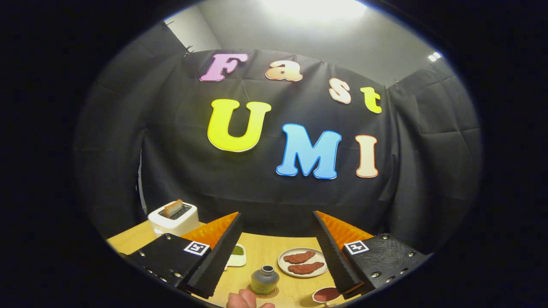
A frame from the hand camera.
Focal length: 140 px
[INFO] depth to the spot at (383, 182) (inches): 29.2
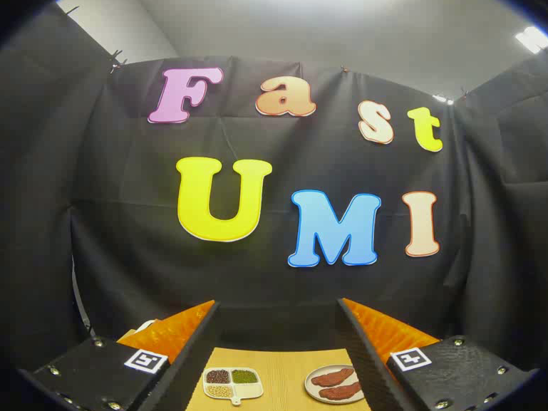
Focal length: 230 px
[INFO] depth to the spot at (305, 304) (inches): 28.0
